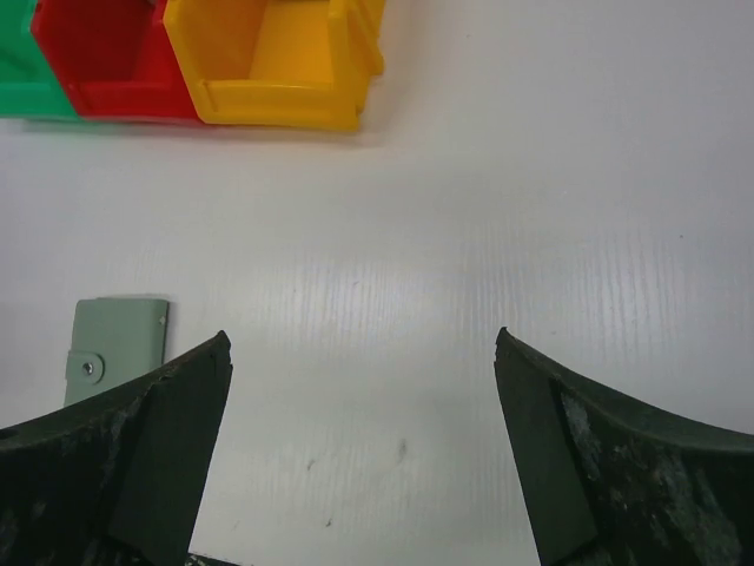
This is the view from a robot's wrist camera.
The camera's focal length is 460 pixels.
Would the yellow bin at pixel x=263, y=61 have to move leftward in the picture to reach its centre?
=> No.
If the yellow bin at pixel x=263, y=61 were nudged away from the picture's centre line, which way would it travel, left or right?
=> Left.
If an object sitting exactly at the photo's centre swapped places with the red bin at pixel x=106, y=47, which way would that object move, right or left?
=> Left.
